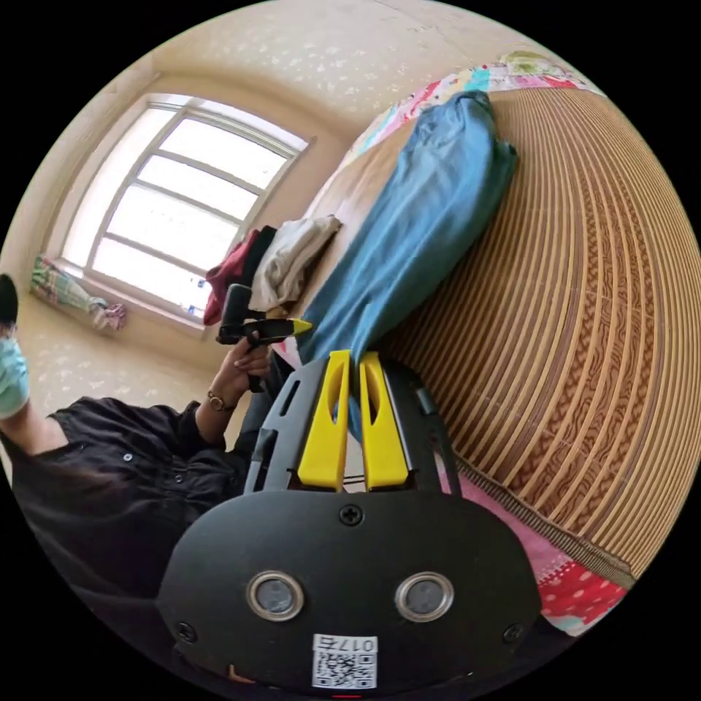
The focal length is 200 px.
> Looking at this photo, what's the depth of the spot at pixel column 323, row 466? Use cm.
6.2
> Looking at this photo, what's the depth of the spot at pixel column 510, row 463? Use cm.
9.8
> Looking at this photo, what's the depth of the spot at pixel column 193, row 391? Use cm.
122.5
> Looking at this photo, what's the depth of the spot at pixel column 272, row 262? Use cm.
47.9
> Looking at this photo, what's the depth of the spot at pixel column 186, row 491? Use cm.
23.7
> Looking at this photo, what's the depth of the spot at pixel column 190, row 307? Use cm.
136.8
